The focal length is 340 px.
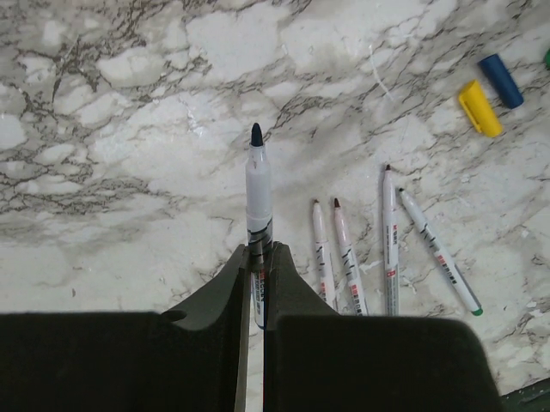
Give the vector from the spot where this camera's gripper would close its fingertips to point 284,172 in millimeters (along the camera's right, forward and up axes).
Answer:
(11, 87, 45)

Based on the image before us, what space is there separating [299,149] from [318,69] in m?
0.05

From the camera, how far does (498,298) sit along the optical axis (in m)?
0.28

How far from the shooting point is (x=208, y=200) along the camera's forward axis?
236 millimetres

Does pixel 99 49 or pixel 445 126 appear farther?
pixel 445 126

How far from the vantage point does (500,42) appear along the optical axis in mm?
228

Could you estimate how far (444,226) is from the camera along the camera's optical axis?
25.8 cm

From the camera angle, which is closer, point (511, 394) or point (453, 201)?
point (453, 201)

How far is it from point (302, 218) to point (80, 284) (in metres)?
0.17

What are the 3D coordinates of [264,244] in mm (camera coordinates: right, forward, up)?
(-5, 131, -13)

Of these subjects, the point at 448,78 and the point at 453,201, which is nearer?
the point at 448,78

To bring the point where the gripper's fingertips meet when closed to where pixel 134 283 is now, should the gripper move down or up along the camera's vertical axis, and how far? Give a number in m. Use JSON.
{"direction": "down", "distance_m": 0.035}

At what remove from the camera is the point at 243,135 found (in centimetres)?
22.7

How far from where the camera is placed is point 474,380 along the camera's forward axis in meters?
0.03

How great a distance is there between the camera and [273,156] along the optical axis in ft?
0.76

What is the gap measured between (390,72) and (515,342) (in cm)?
25.7

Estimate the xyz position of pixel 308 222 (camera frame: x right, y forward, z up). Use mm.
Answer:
(22, 247, -9)

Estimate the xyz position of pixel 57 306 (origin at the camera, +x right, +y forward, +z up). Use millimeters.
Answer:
(-162, 245, -71)

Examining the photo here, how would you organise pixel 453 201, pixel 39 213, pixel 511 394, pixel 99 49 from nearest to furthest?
1. pixel 99 49
2. pixel 39 213
3. pixel 453 201
4. pixel 511 394

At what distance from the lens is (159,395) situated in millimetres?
32

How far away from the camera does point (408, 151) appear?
0.790 feet

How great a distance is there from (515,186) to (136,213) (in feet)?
0.93

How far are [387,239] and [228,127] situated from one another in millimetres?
139

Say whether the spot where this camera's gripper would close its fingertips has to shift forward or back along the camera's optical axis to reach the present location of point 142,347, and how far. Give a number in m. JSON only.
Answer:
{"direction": "back", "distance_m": 0.116}

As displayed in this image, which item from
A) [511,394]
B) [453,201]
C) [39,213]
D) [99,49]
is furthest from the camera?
[511,394]

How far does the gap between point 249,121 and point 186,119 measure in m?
0.04

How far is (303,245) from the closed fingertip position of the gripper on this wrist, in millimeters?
106
